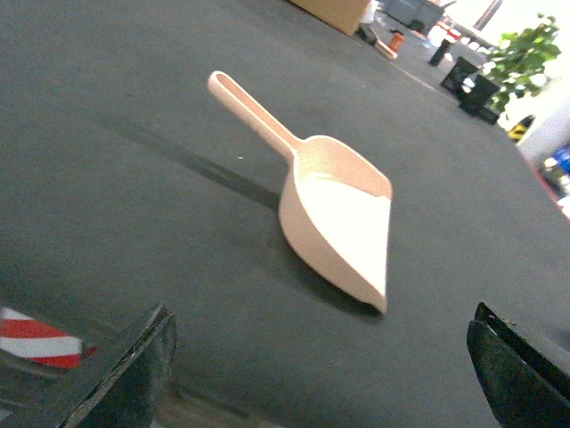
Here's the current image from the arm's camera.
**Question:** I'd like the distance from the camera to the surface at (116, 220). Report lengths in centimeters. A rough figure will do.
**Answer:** 33

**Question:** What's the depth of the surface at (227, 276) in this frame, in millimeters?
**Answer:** 336

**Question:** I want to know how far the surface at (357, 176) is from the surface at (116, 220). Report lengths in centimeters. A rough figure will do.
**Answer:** 35

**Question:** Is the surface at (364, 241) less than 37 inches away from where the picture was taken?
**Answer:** yes

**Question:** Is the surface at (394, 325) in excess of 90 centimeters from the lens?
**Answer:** no

